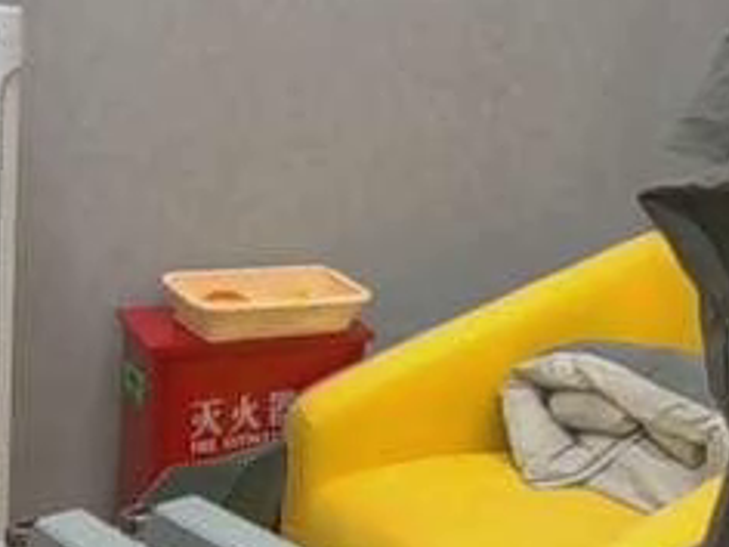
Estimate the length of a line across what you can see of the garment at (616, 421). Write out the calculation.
Real size ≈ 23.3 cm
Endpoints: (616, 344), (616, 499)
Apparent size = 499 - 344 = 155 px
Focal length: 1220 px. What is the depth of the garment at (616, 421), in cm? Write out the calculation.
Distance from the camera = focal length × real size / apparent size = 1220 × 23.3 / 155 = 183.4 cm
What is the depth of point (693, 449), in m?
1.64
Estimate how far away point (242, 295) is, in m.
1.81
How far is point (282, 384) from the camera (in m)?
1.81
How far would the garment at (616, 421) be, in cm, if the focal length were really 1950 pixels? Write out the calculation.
Distance from the camera = focal length × real size / apparent size = 1950 × 23.3 / 155 = 293.1 cm
